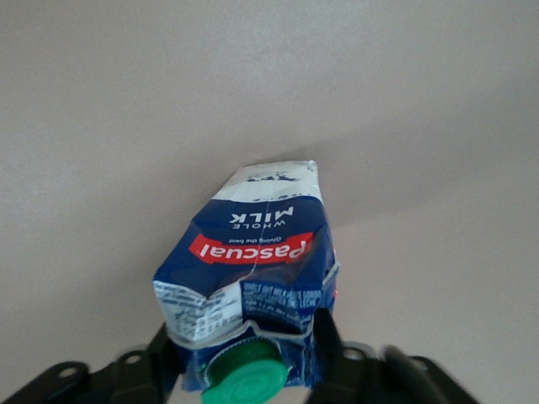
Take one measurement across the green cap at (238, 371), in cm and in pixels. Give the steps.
Real span ≈ 3.0 cm
Opposite edges: (207, 371), (287, 371)
Span in the image = 287 - 207 = 80 px
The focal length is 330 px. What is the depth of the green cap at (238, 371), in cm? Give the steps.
Distance from the camera = focal length · real span / span in the image = 330 · 3.0 / 80 = 12.4 cm
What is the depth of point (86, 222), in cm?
31.1
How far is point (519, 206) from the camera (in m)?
0.327
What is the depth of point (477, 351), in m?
0.378
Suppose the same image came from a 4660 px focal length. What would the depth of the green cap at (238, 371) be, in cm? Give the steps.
Distance from the camera = focal length · real span / span in the image = 4660 · 3.0 / 80 = 174.8 cm
